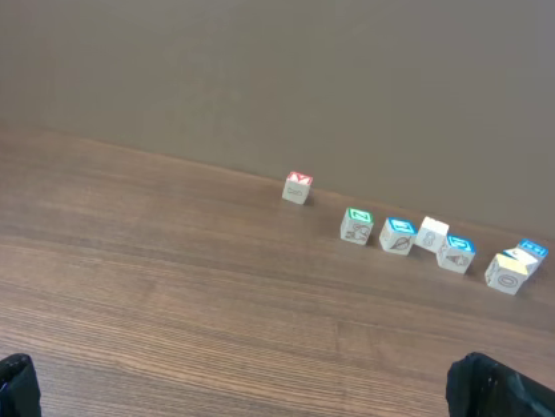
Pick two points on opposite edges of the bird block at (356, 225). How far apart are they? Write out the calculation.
Actual size ≈ 3.9 cm
Edge pixels: (351, 242), (362, 210)
Apparent size = √((362 - 351)² + (242 - 210)²) = 34 px
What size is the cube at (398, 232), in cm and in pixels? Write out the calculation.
Actual size ≈ 4.1 cm
Edge pixels: (391, 252), (403, 220)
Apparent size = √((403 - 391)² + (252 - 220)²) = 34 px
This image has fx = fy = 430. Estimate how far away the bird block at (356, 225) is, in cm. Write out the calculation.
Distance = focal length × actual size / apparent size = 430 × 3.9 / 34 = 49.3 cm
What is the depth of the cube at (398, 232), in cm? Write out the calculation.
Distance = focal length × actual size / apparent size = 430 × 4.1 / 34 = 51.9 cm
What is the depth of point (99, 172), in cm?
53.8
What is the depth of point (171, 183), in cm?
55.2
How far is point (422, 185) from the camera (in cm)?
62.0
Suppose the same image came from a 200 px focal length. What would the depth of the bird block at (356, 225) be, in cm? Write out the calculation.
Distance = focal length × actual size / apparent size = 200 × 3.9 / 34 = 22.9 cm
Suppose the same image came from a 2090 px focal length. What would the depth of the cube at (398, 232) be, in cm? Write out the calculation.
Distance = focal length × actual size / apparent size = 2090 × 4.1 / 34 = 252.0 cm
